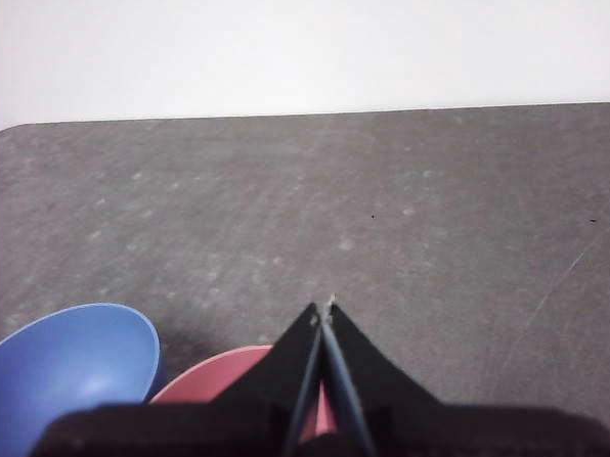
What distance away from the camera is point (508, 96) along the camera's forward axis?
27.47 inches

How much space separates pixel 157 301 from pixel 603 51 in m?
0.667

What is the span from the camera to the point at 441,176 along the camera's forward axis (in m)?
0.576

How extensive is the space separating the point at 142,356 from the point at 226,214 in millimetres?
246

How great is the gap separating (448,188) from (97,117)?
69.5 cm

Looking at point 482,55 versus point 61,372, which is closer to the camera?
point 61,372

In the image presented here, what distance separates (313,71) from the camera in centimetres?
74.8

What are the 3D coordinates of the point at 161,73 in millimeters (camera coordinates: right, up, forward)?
(-251, 272, 818)

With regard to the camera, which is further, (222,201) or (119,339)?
(222,201)

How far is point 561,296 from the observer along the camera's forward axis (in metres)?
0.396

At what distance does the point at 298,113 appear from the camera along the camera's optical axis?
2.627 feet

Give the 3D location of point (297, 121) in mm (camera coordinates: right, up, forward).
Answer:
(-13, 182, 778)

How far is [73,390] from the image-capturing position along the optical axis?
0.383m

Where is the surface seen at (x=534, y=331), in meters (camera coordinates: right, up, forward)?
(0.188, -0.085, 0.373)

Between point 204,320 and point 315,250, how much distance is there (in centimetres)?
13.6

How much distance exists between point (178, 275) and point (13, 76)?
66.6 centimetres

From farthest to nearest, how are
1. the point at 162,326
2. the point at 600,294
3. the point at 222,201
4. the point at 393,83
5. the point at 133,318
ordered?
the point at 393,83 > the point at 222,201 > the point at 162,326 > the point at 600,294 > the point at 133,318

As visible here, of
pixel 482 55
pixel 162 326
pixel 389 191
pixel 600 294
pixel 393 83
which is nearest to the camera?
pixel 600 294

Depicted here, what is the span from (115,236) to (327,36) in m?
0.427

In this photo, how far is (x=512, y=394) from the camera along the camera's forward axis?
335mm

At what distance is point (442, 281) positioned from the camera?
0.433 m

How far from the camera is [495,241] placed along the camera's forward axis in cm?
46.4
